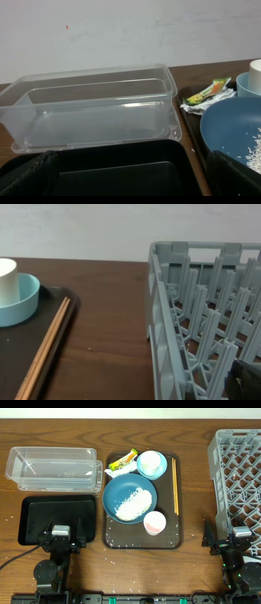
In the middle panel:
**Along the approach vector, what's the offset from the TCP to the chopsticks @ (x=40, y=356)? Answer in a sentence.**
The approach-axis offset between the TCP and the chopsticks @ (x=40, y=356) is 7 in.

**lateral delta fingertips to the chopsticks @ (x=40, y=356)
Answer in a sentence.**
With respect to the gripper tips, the lateral displacement of the chopsticks @ (x=40, y=356) is 3 in to the left.

